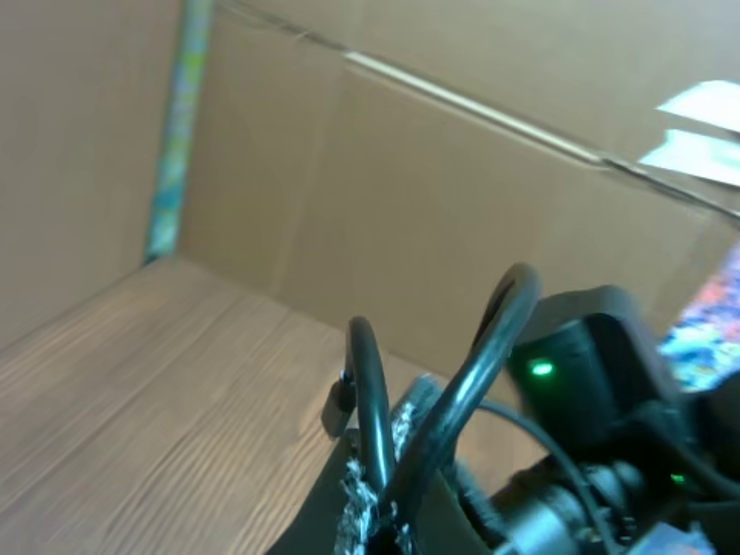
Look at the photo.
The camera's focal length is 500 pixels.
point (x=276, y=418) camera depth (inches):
27.3
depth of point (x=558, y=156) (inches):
26.4
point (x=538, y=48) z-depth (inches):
24.5
